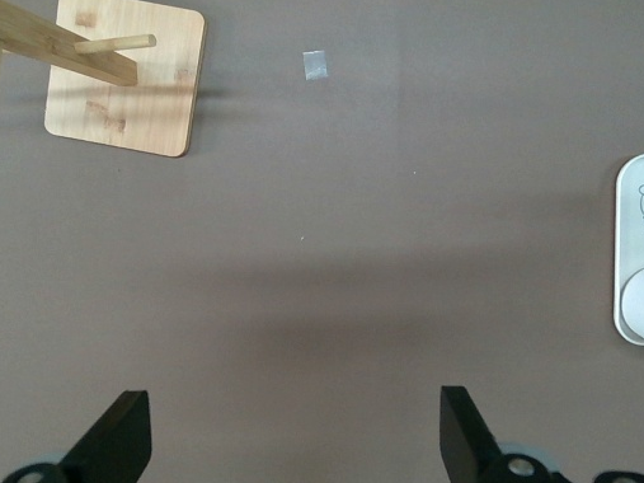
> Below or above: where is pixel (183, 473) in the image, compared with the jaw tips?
Below.
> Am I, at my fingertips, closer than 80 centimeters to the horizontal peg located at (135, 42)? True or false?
True.
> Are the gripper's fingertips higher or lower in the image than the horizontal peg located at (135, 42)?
Lower.
